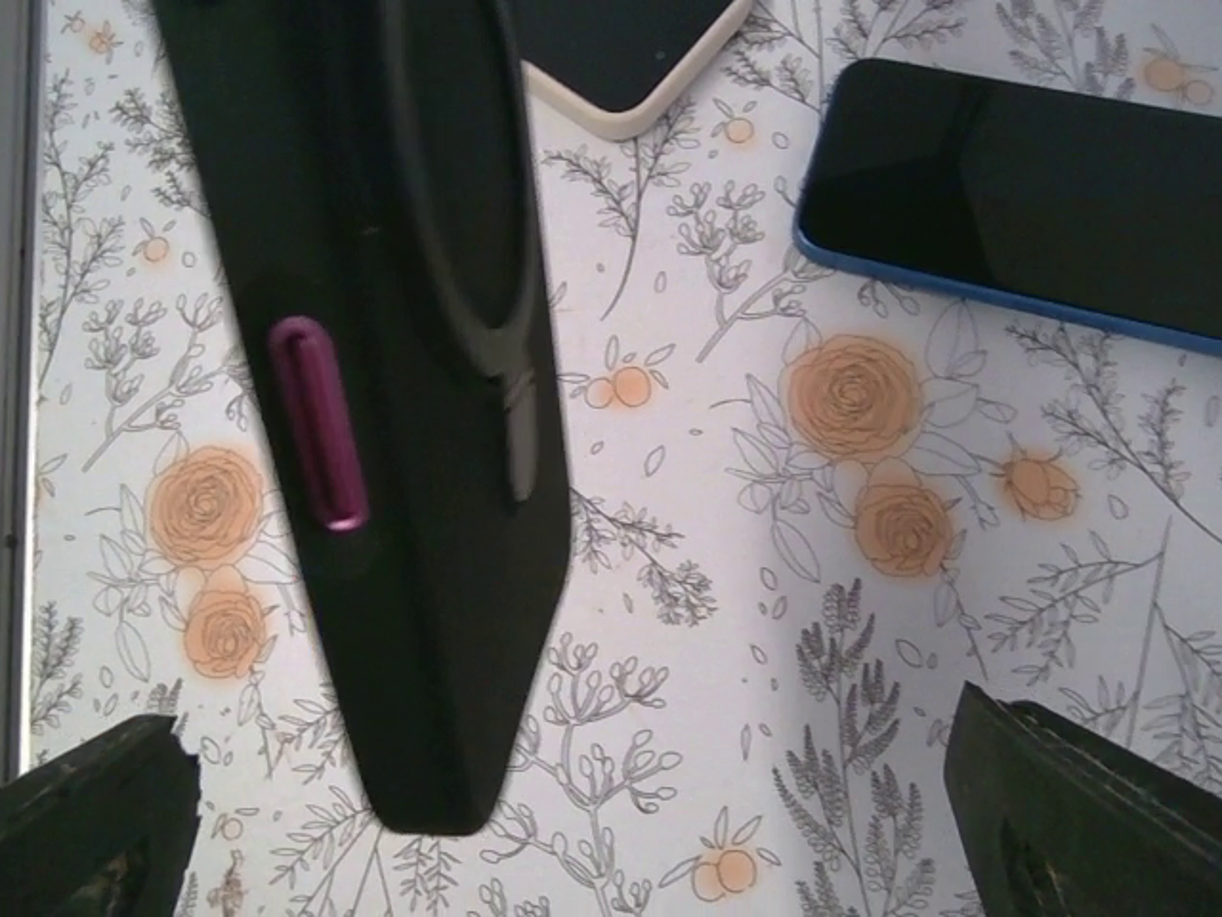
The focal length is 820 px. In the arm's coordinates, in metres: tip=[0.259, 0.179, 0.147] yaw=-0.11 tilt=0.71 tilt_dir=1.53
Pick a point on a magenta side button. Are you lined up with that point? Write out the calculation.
Magenta side button: at (317, 421)
Spot straight below the gripper: (625, 715)
Gap right in the picture ≈ -0.019 m
Gap up in the picture ≈ 0.030 m
Picture right, in the arm's axes = (cos(yaw), sin(yaw)) = (cos(-0.11), sin(-0.11)) = (0.994, -0.110)
Picture up, in the arm's axes = (-sin(yaw), cos(yaw)) = (0.110, 0.994)
Move = gap right · picture right + gap up · picture up = -0.019 · (0.994, -0.110) + 0.030 · (0.110, 0.994) = (-0.016, 0.032) m
Goal = tip + move = (0.259, 0.179) + (-0.016, 0.032) = (0.243, 0.211) m
Distance to move = √((-0.016)² + 0.032²) = 0.036 m
Lined up (within 0.02 m)? 0.036 ≥ 0.02, so no
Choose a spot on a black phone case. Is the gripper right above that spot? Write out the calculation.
Black phone case: at (407, 383)
Spot straight below the gripper: (625, 715)
Gap right in the picture ≈ -0.013 m
Gap up in the picture ≈ 0.034 m
Picture right, in the arm's axes = (cos(yaw), sin(yaw)) = (cos(-0.11), sin(-0.11)) = (0.994, -0.110)
Picture up, in the arm's axes = (-sin(yaw), cos(yaw)) = (0.110, 0.994)
Move = gap right · picture right + gap up · picture up = -0.013 · (0.994, -0.110) + 0.034 · (0.110, 0.994) = (-0.009, 0.035) m
Goal = tip + move = (0.259, 0.179) + (-0.009, 0.035) = (0.250, 0.214) m
Distance to move = √((-0.009)² + 0.035²) = 0.036 m
Lined up (within 0.02 m)? 0.036 ≥ 0.02, so no
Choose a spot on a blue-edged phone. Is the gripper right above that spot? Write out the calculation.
Blue-edged phone: at (1075, 201)
Spot straight below the gripper: (625, 715)
Gap right in the picture ≈ 0.135 m
Gap up in the picture ≈ 0.144 m
Picture right, in the arm's axes = (cos(yaw), sin(yaw)) = (cos(-0.11), sin(-0.11)) = (0.994, -0.110)
Picture up, in the arm's axes = (-sin(yaw), cos(yaw)) = (0.110, 0.994)
Move = gap right · picture right + gap up · picture up = 0.135 · (0.994, -0.110) + 0.144 · (0.110, 0.994) = (0.150, 0.128) m
Goal = tip + move = (0.259, 0.179) + (0.150, 0.128) = (0.409, 0.307) m
Distance to move = √(0.150² + 0.128²) = 0.197 m
Lined up (within 0.02 m)? 0.197 ≥ 0.02, so no
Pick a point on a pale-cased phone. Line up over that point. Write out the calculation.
Pale-cased phone: at (627, 58)
Spot straight below the gripper: (625, 715)
Gap right in the picture ≈ 0.006 m
Gap up in the picture ≈ 0.205 m
Picture right, in the arm's axes = (cos(yaw), sin(yaw)) = (cos(-0.11), sin(-0.11)) = (0.994, -0.110)
Picture up, in the arm's axes = (-sin(yaw), cos(yaw)) = (0.110, 0.994)
Move = gap right · picture right + gap up · picture up = 0.006 · (0.994, -0.110) + 0.205 · (0.110, 0.994) = (0.029, 0.203) m
Goal = tip + move = (0.259, 0.179) + (0.029, 0.203) = (0.288, 0.382) m
Distance to move = √(0.029² + 0.203²) = 0.205 m
Lined up already (within 0.02 m)? 0.205 ≥ 0.02, so no
